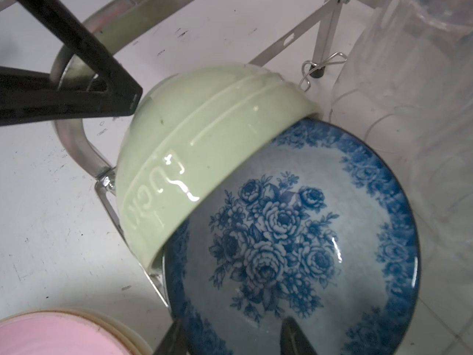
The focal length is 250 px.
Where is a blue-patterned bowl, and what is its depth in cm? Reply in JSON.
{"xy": [294, 237], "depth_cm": 13.9}
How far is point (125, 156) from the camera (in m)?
0.106
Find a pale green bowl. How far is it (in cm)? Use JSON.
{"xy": [199, 134], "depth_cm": 9.1}
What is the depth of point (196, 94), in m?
0.098
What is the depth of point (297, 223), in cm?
14.0
